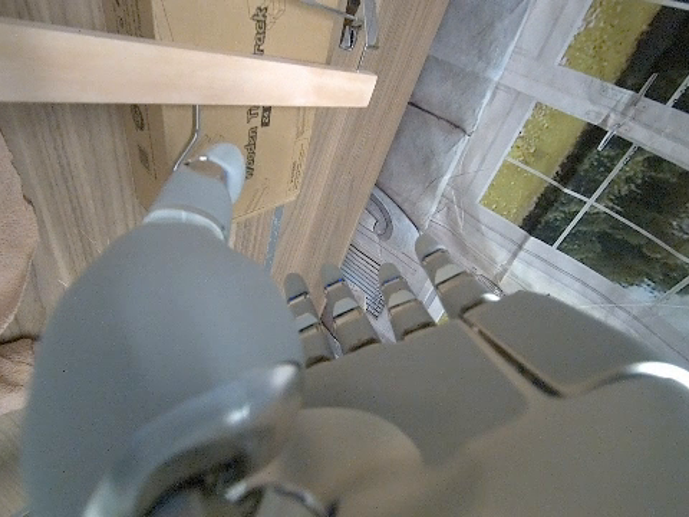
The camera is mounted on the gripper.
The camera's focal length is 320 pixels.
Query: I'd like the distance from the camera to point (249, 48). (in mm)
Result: About 213 mm.
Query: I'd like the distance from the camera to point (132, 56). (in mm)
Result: About 155 mm.
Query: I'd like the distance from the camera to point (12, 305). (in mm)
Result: About 235 mm.
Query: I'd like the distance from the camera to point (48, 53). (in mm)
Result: About 129 mm.
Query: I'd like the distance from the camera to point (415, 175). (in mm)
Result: About 617 mm.
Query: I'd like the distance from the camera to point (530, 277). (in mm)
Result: About 538 mm.
